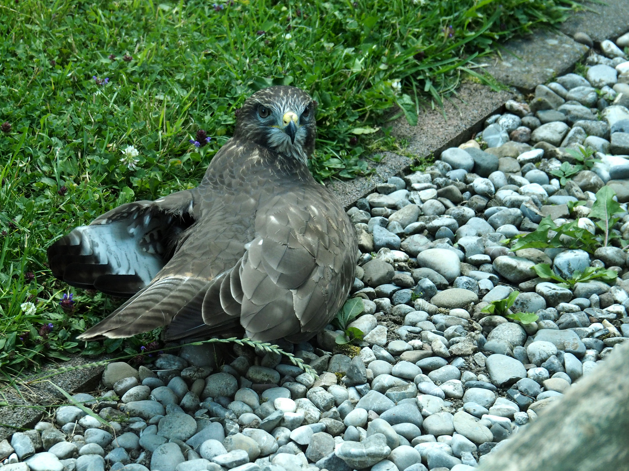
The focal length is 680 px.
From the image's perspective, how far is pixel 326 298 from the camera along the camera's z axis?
3201mm

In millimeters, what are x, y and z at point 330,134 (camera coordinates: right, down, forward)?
(108, -701, 4734)

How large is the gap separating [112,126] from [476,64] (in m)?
2.96

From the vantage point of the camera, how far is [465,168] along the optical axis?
4730 millimetres

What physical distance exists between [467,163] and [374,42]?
4.23 feet

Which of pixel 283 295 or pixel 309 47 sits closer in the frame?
pixel 283 295

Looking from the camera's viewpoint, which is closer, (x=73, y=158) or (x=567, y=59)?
(x=73, y=158)

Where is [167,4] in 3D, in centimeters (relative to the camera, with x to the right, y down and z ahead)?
(-119, -187, 551)

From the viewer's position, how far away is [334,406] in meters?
3.04

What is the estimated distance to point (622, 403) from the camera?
1368 mm

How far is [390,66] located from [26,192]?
2.75 m

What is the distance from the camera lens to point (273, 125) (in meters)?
3.93

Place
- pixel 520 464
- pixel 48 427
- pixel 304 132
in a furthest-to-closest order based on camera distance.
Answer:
pixel 304 132 > pixel 48 427 > pixel 520 464

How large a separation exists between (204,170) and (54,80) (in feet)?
4.04

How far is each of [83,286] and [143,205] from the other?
50 cm

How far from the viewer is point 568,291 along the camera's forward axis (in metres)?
3.62

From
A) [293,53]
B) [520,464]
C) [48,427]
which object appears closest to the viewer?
[520,464]

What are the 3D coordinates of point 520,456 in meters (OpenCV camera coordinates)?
(0.41, 0.45, 1.37)

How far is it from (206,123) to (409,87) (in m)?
1.71

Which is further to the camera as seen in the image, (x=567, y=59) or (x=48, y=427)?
(x=567, y=59)

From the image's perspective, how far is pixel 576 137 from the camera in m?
4.89

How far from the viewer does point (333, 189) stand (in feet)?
14.8

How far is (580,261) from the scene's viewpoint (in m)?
3.81
